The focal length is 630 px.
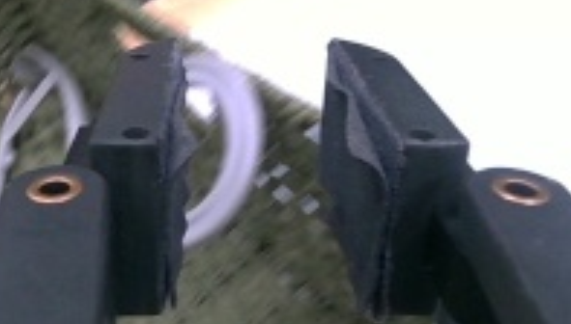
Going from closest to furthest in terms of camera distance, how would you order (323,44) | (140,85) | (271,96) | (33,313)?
1. (33,313)
2. (140,85)
3. (271,96)
4. (323,44)

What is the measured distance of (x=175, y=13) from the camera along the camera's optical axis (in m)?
0.506

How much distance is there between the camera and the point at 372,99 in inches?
3.78

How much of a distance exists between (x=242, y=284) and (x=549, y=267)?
0.220 m

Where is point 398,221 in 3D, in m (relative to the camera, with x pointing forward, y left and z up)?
(0.087, -0.015, -0.008)

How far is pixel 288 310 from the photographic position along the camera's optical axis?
26.7 cm

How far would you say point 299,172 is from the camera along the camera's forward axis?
21.0cm

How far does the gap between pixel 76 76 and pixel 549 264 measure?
0.354 metres

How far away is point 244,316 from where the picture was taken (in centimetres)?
26.9

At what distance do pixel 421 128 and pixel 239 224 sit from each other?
0.217 metres

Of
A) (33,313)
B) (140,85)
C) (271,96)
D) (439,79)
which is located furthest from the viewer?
(439,79)

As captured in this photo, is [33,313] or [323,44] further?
[323,44]

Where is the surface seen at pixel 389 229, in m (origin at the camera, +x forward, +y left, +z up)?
(0.089, -0.014, -0.009)

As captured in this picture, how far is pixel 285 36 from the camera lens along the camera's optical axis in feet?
1.408

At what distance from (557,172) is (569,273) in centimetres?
26.6

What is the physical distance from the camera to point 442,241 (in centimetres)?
8.5

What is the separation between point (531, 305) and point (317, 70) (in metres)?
0.340

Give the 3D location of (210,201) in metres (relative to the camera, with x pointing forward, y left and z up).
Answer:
(0.184, 0.022, -0.011)

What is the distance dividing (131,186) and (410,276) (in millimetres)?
40

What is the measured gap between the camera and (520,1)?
41.9 cm

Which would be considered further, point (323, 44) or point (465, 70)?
point (323, 44)

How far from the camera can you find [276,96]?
191 millimetres
